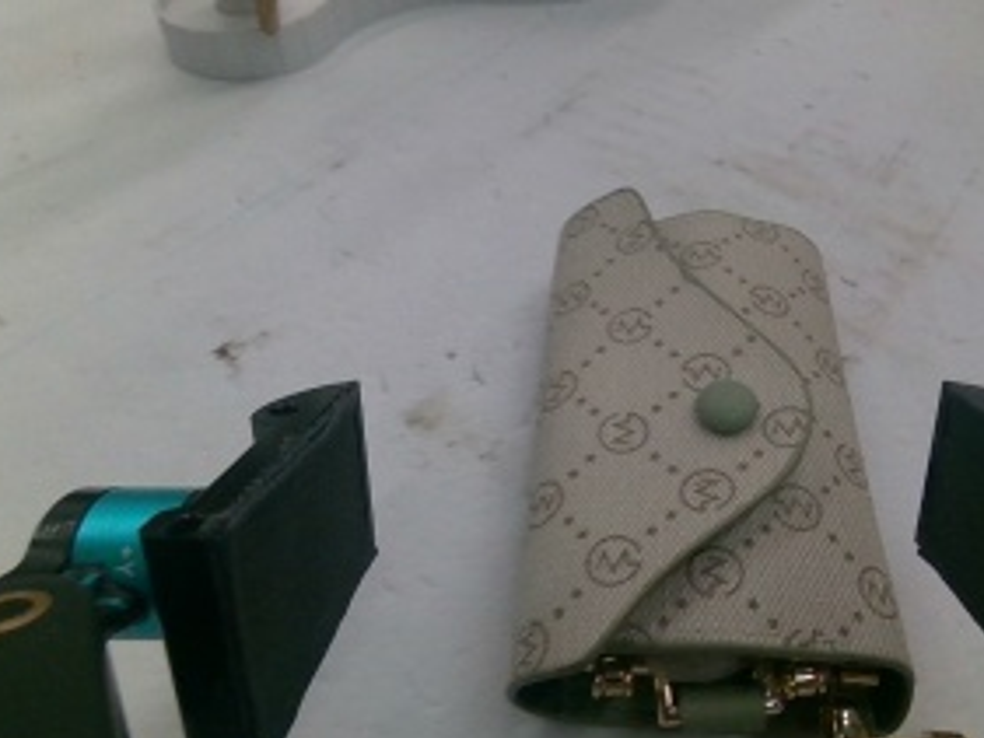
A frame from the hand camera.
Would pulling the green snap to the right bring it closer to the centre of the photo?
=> no
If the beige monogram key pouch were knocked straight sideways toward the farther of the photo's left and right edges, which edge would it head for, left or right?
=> left
